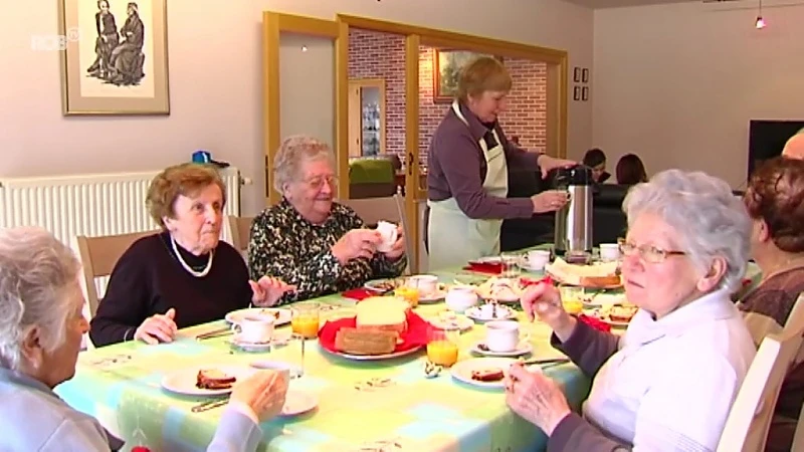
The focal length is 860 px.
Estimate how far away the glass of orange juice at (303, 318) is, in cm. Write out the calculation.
Endpoints: (306, 302), (306, 338)
Actual span ≈ 8.8 cm
Span in the image = 338 - 302 = 36 px
Depth = focal length · actual span / span in the image = 860 · 8.8 / 36 = 210.2 cm
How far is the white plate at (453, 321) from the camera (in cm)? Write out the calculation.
Endpoints: (427, 320), (473, 321)
Actual span ≈ 12.1 cm
Span in the image = √((473 - 427)² + (321 - 320)²) = 46 px
Depth = focal length · actual span / span in the image = 860 · 12.1 / 46 = 226.2 cm
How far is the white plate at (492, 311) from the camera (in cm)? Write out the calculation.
Endpoints: (465, 315), (513, 310)
Actual span ≈ 13.0 cm
Span in the image = √((513 - 465)² + (315 - 310)²) = 48 px
Depth = focal length · actual span / span in the image = 860 · 13.0 / 48 = 232.9 cm
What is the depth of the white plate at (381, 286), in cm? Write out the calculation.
Endpoints: (363, 287), (399, 284)
Actual span ≈ 11.6 cm
Span in the image = √((399 - 363)² + (287 - 284)²) = 36 px
Depth = focal length · actual span / span in the image = 860 · 11.6 / 36 = 277.1 cm
